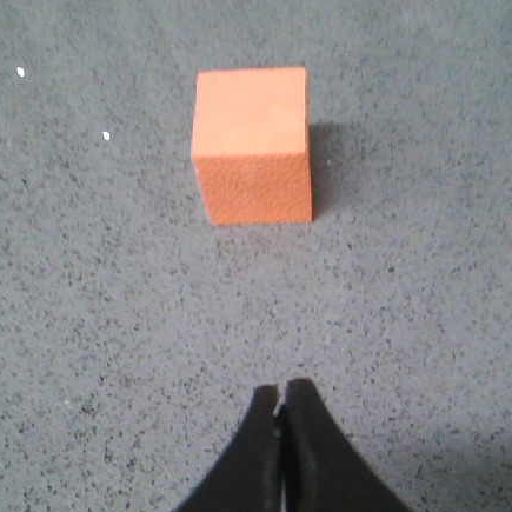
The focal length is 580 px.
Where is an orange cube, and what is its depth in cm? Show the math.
Location: (251, 140)
Edge pixels: (247, 70), (253, 223)
Apparent size = √((253 - 247)² + (223 - 70)²) = 153 px
Real size ≈ 8.3 cm
Depth = focal length × real size / apparent size = 580 × 8.3 / 153 = 31.5 cm
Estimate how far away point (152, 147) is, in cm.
37.1
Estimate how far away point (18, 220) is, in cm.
34.4
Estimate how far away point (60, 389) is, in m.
0.286
